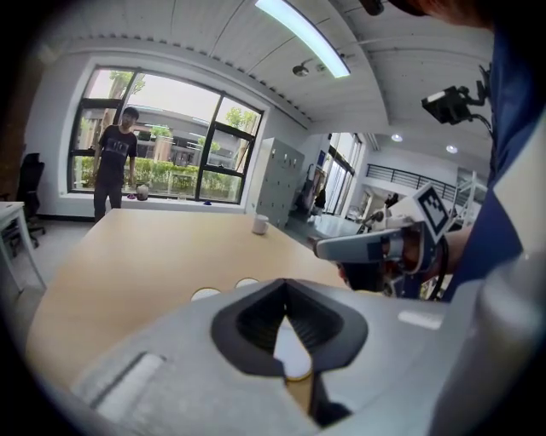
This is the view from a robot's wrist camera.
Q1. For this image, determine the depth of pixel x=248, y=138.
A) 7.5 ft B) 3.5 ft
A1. A

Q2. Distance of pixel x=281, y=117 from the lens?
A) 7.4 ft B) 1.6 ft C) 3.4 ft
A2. A

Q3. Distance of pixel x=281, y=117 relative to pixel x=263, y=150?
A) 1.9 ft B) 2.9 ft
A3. B

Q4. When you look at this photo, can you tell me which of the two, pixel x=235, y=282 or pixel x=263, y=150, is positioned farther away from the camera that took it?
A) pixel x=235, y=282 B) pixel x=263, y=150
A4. B

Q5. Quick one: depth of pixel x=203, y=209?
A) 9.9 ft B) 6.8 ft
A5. B

